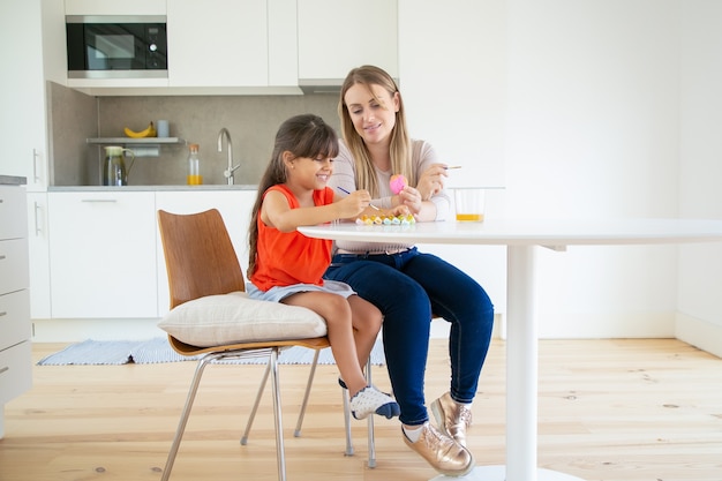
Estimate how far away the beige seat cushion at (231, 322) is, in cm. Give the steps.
Endpoints: (158, 326), (317, 314)
Actual size ~ 36.0 cm
Apparent size = sqrt((317 - 158)**2 + (326 - 314)**2) = 159 px
Focal length ~ 660 px
Distance = focal length * actual size / apparent size = 660 * 36.0 / 159 = 149.4 cm
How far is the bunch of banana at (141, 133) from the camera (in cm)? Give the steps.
Endpoints: (125, 135), (155, 128)
Actual size ~ 18.6 cm
Apparent size = sqrt((155 - 125)**2 + (135 - 128)**2) = 31 px
Distance = focal length * actual size / apparent size = 660 * 18.6 / 31 = 396.0 cm
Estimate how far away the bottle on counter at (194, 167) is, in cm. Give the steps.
Endpoints: (194, 143), (194, 185)
Actual size ~ 24.8 cm
Apparent size = 185 - 143 = 42 px
Distance = focal length * actual size / apparent size = 660 * 24.8 / 42 = 389.7 cm
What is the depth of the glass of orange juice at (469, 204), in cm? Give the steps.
Endpoints: (469, 187), (469, 222)
Actual size ~ 8.8 cm
Apparent size = 222 - 187 = 35 px
Distance = focal length * actual size / apparent size = 660 * 8.8 / 35 = 165.9 cm
